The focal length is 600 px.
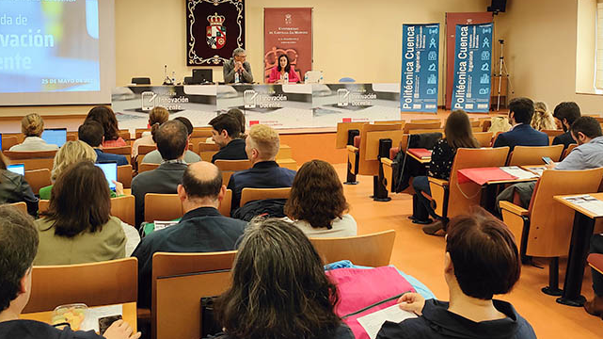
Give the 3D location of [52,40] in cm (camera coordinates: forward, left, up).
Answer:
(1108, 468, 241)

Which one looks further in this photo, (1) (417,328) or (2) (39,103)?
(2) (39,103)

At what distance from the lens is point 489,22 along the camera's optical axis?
1391 centimetres

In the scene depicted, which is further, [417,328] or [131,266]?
[131,266]

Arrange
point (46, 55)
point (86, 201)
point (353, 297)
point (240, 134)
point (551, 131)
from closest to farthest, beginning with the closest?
point (353, 297) < point (86, 201) < point (240, 134) < point (551, 131) < point (46, 55)

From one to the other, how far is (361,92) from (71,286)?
771 centimetres

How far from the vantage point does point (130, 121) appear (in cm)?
843

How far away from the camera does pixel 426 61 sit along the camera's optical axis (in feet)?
43.7

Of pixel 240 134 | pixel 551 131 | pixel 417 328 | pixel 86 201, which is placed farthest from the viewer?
pixel 551 131

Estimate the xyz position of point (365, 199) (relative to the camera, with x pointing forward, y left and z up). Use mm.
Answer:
(7044, -750, -347)

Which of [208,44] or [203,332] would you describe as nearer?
[203,332]

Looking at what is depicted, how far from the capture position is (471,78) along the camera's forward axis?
531 inches

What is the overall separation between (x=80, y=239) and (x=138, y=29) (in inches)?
406

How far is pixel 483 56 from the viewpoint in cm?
1343

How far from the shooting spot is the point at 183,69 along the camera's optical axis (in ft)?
40.6

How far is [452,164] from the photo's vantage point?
5.08 m

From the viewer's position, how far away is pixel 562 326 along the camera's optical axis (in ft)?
12.0

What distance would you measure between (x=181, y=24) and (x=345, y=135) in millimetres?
5896

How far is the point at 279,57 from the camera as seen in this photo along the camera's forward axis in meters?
12.4

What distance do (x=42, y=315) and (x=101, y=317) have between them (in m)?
0.20

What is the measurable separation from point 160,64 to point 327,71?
3.70 metres

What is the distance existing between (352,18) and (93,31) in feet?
18.3

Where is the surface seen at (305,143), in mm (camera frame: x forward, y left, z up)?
(9011, -55, 391)
